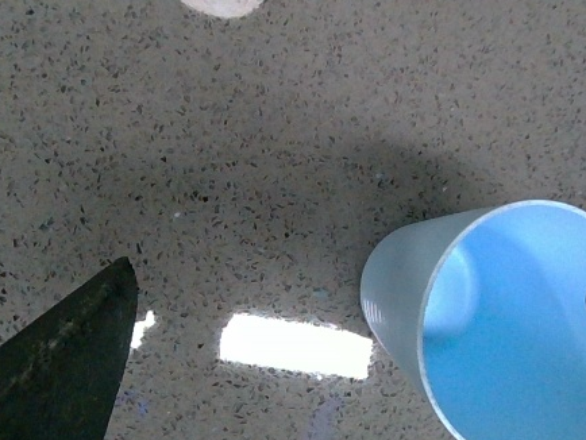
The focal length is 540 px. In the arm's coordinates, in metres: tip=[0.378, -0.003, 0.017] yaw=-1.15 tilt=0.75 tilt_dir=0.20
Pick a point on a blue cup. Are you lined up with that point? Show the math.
Blue cup: pixel (474, 296)
Spot straight below the gripper: (267, 286)
Offset right in the image: about 0.091 m
Offset up in the image: about -0.002 m
Image right, in the arm's axes = (cos(yaw), sin(yaw)) = (cos(-1.15), sin(-1.15)) = (0.408, -0.913)
Image up, in the arm's axes = (-sin(yaw), cos(yaw)) = (0.913, 0.408)
Move = offset right * image right + offset up * image up = 0.091 * (0.408, -0.913) + (-0.002) * (0.913, 0.408) = (0.035, -0.084) m
New position = tip + move = (0.378, -0.003) + (0.035, -0.084) = (0.413, -0.087) m
Length of the move = sqrt(0.035^2 + (-0.084)^2) = 0.091 m
Lined up (within 0.02 m)? 0.091 >= 0.02, so no
